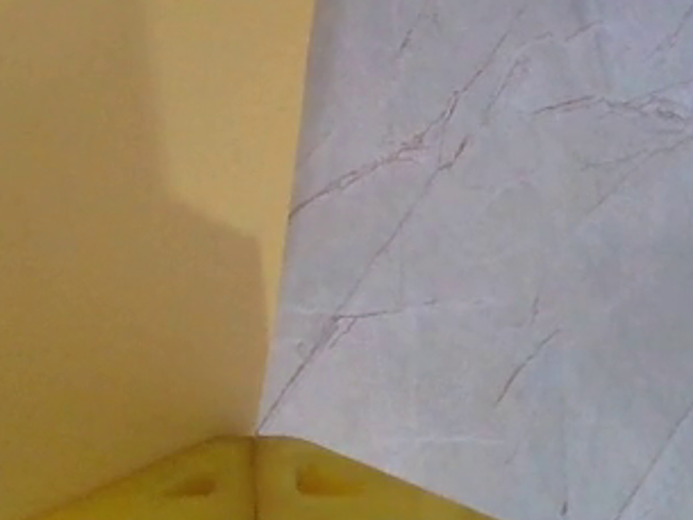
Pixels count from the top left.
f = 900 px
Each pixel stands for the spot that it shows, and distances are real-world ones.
Can you estimate how far the spot at pixel (589, 396) is from the spot at pixel (598, 219)?
=> 3 cm.
Can you tell if the spot at pixel (310, 443) is closer to the camera than the spot at pixel (598, 219)? Write 1 for yes and 0 for no.
=> 1
Camera-to-spot at pixel (144, 346) range?
=> 9 cm.
Which has the lower depth value, the spot at pixel (453, 489) or the spot at pixel (589, 396)?
=> The spot at pixel (453, 489).
